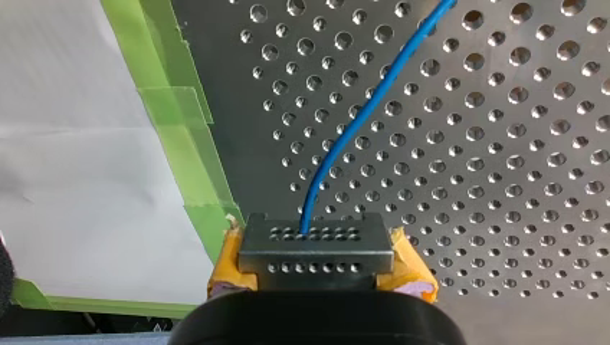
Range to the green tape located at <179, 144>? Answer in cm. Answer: 29.0
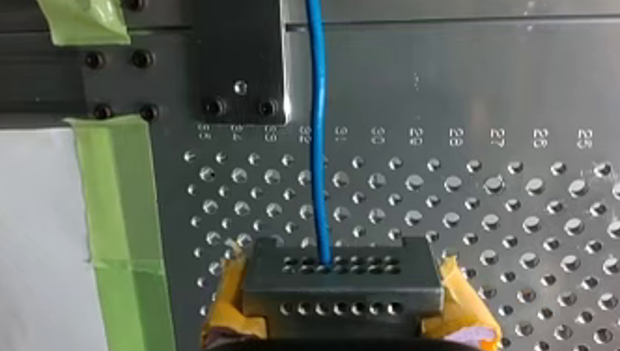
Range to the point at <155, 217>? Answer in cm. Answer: 34.7
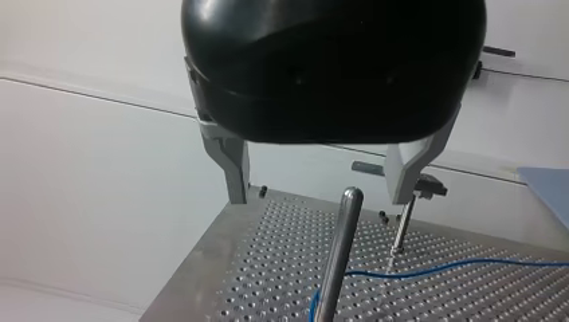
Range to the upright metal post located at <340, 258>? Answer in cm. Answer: 22.8
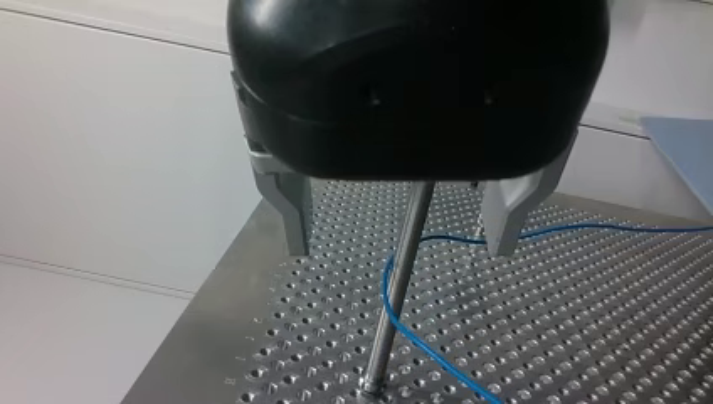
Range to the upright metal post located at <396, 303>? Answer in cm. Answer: 28.5
